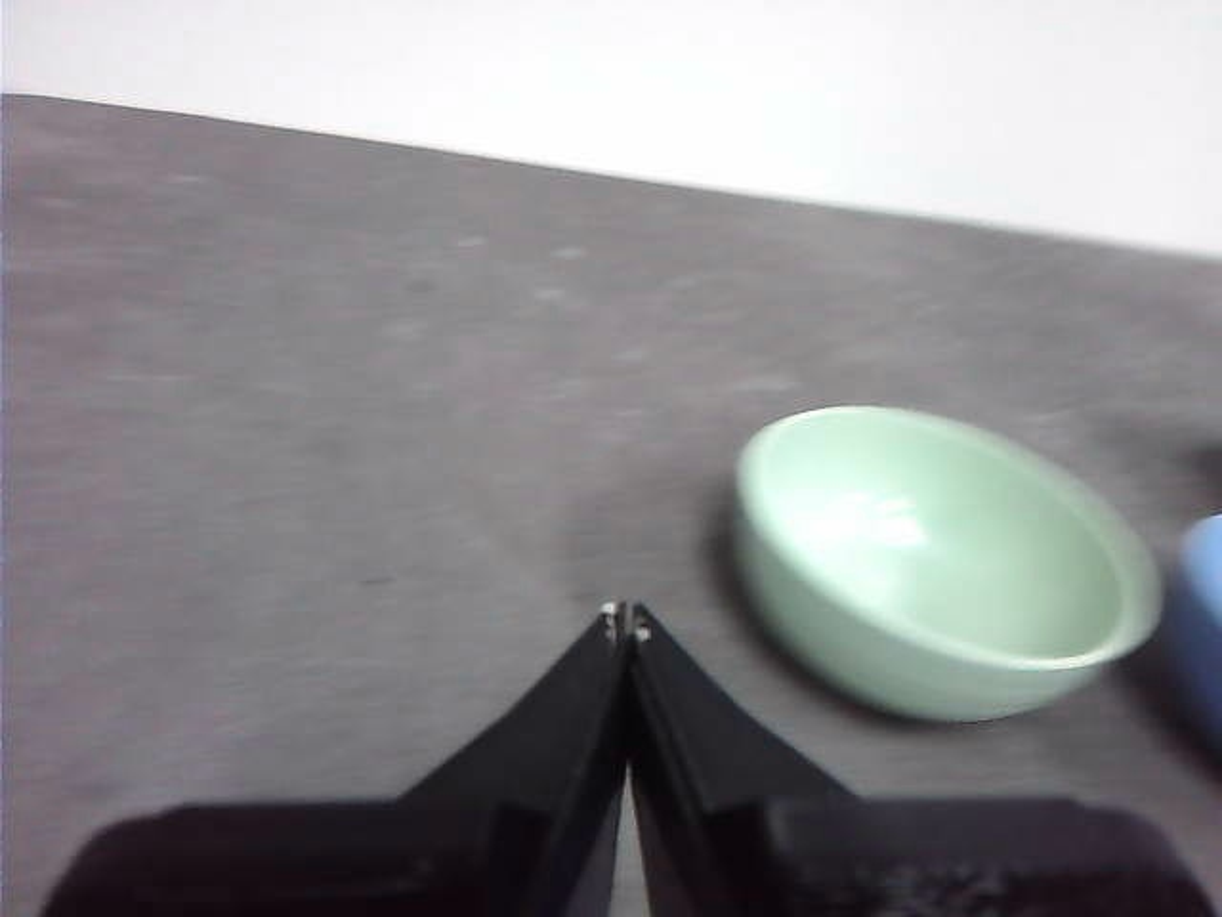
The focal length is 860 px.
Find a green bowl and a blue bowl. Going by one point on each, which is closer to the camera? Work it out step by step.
Green bowl: pixel (930, 564), depth ≈ 34.8 cm
Blue bowl: pixel (1186, 625), depth ≈ 30.8 cm
Compare the depths: 30.8 < 34.8
Closer: blue bowl
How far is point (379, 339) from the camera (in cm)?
44.0
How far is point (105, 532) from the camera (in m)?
0.292
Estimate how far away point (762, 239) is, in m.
0.694
